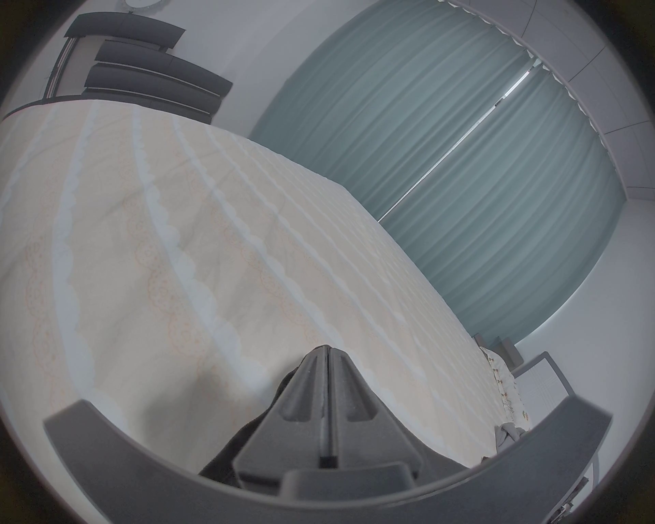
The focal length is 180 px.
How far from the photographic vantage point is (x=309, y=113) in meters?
1.268

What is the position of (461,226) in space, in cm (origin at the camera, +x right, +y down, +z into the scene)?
(97.6, -26.0, 107.5)

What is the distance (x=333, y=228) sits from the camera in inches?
14.38

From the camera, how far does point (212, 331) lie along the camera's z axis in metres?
0.090

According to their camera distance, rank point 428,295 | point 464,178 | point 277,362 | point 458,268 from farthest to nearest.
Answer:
point 458,268 → point 464,178 → point 428,295 → point 277,362

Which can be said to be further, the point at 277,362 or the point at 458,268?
the point at 458,268

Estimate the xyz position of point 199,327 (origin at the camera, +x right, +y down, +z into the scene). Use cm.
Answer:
(-7.4, 3.8, 8.6)

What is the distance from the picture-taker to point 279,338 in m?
0.119

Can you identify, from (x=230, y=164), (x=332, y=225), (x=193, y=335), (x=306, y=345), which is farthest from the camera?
(x=332, y=225)

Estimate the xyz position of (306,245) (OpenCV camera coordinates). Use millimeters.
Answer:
(-26, -23, 239)

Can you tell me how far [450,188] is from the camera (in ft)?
3.416

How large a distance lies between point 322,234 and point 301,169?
0.423 meters

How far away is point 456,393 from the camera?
244mm

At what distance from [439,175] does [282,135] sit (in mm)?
1399

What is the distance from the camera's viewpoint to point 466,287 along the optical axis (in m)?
1.158

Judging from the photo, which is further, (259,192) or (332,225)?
(332,225)

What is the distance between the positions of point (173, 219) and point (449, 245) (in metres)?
1.461

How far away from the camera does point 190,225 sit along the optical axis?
4.92 inches

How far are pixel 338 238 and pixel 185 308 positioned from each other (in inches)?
11.34

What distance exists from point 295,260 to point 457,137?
149.4 cm

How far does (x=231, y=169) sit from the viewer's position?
0.237 meters

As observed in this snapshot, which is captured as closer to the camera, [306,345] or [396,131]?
[306,345]

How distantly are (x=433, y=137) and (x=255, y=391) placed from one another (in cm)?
154.1
